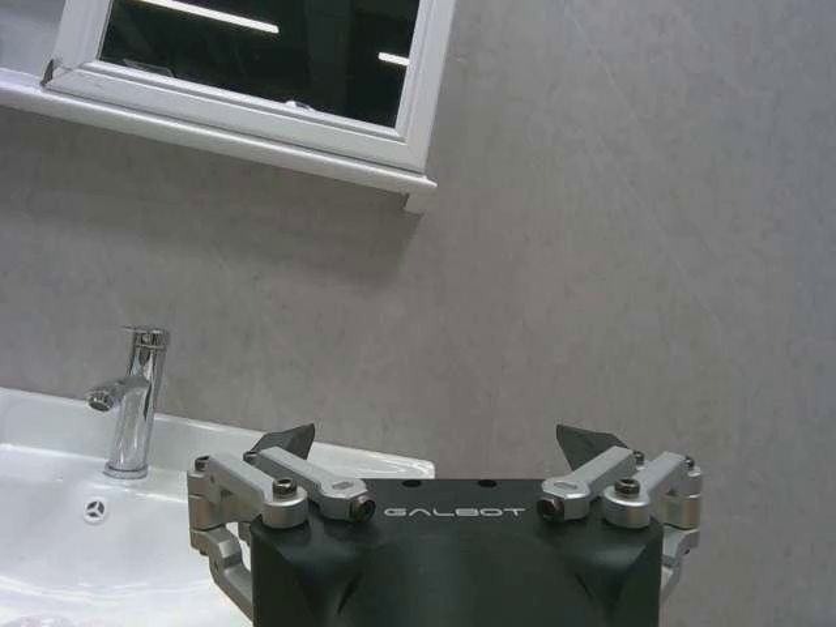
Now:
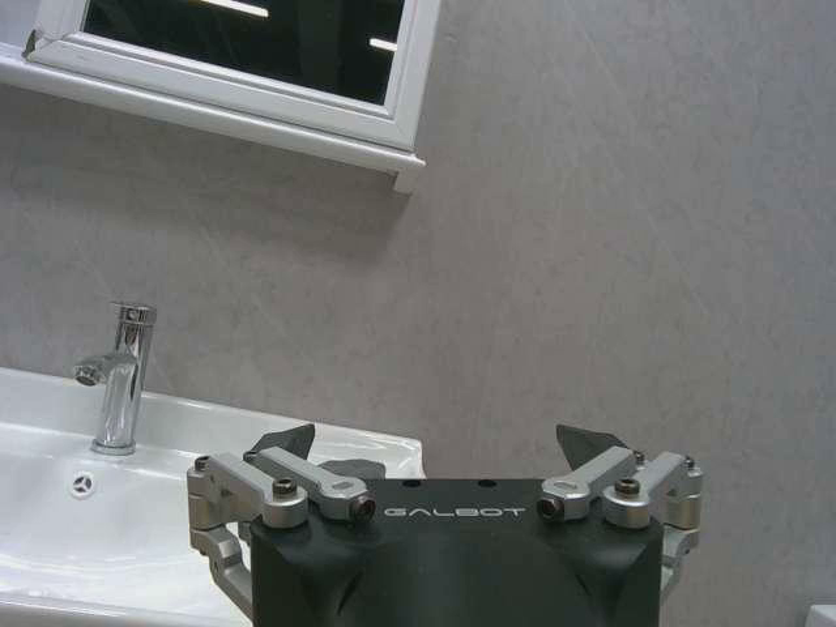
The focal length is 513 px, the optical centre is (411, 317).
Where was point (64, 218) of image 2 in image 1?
[79, 241]
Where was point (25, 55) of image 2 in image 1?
[43, 84]
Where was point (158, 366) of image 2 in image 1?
[171, 388]
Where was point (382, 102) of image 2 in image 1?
[392, 124]
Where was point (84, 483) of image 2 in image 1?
[97, 508]
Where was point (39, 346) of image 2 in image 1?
[53, 369]
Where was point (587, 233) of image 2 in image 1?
[599, 251]
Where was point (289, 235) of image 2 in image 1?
[300, 256]
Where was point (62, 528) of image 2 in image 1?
[74, 554]
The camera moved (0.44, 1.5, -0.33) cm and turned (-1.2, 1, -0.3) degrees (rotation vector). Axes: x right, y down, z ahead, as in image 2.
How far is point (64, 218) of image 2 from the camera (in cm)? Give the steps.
Match in image 1: (79, 241)
Lens distortion: small
Without the rotation = (79, 241) rotated by (1.2, -1, 0.3) degrees = (65, 227)
Disparity in y = 227 - 218 = 9 px, too small to triangulate
Depth by eye ≈ 70.9 cm
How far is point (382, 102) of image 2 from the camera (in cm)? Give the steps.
Match in image 1: (392, 124)
Lens distortion: small
Without the rotation = (392, 124) rotated by (1.2, -1, 0.3) degrees = (384, 111)
Disparity in y = 111 - 102 = 9 px, too small to triangulate
Depth by eye ≈ 67.5 cm
